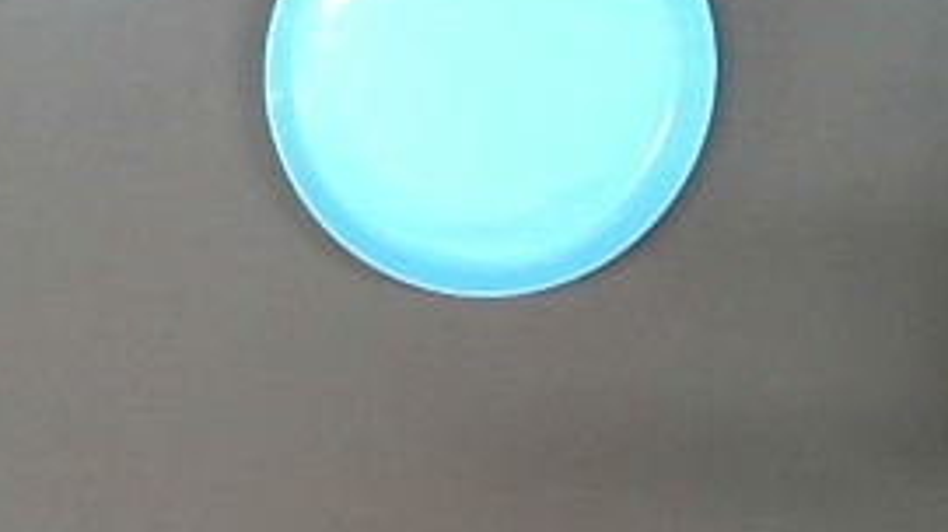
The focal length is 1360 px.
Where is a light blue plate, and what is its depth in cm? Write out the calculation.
Location: (491, 29)
Opposite edges: (267, 70), (715, 70)
Apparent span = 715 − 267 = 448 px
Actual span ≈ 18.5 cm
Depth = focal length × actual span / apparent span = 1360 × 18.5 / 448 = 56.2 cm
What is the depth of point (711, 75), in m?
0.56
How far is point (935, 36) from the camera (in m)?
0.56
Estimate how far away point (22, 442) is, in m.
0.63
